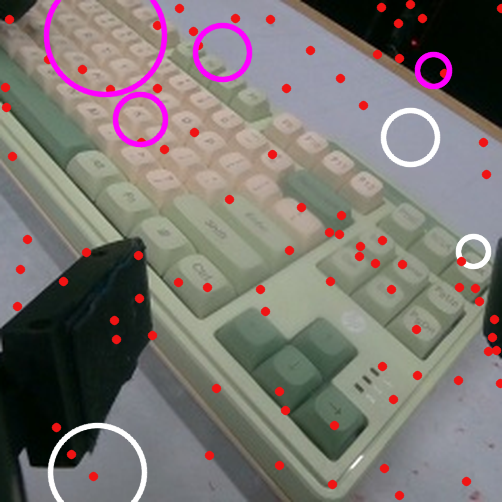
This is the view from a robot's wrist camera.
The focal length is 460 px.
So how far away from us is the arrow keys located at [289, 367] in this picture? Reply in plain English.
Its depth is about 15 cm.
